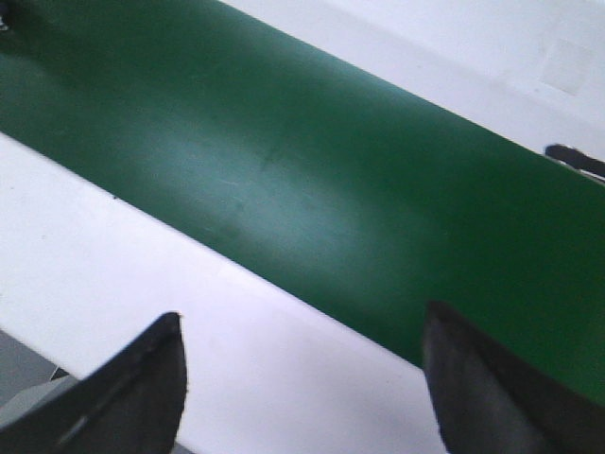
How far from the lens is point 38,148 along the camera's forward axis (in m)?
0.30

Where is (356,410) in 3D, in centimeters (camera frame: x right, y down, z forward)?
(4.1, 13.9, 33.5)

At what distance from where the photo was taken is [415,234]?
0.28 meters

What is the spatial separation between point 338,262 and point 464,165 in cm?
9.8

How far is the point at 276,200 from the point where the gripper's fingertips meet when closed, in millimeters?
180

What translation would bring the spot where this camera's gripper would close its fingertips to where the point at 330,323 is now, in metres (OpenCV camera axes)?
(0.020, 0.047, 0.230)

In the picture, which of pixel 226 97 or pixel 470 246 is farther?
pixel 226 97

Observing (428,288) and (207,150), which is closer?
(428,288)

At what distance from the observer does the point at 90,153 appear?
301 millimetres

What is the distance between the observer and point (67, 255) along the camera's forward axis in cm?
36.4

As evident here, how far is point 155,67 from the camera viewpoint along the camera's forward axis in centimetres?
30.9

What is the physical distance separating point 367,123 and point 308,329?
156 millimetres

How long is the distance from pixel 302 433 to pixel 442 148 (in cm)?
22.0

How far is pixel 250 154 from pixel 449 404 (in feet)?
0.72

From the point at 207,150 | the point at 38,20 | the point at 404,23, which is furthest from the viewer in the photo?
the point at 404,23

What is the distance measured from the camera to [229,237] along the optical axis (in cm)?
28.8

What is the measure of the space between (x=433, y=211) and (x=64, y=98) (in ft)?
0.81

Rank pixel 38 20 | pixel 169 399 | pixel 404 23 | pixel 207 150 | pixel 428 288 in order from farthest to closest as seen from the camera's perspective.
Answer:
pixel 404 23, pixel 38 20, pixel 207 150, pixel 428 288, pixel 169 399

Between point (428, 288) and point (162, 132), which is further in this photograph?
point (162, 132)

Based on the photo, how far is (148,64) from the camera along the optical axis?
309 mm

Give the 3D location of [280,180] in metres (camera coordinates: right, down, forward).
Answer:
(-0.012, -0.023, 0.292)

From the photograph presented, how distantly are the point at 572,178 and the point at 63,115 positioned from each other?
322 millimetres

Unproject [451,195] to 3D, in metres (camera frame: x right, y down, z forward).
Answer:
(0.093, -0.013, 0.286)

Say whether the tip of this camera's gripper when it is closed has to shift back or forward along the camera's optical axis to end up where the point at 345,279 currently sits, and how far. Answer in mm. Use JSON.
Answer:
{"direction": "forward", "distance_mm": 164}

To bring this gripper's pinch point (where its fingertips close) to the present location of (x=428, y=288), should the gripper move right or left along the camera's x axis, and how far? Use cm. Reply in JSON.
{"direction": "right", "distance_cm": 7.4}

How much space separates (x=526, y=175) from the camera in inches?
11.23

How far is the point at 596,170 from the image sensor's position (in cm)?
29.8
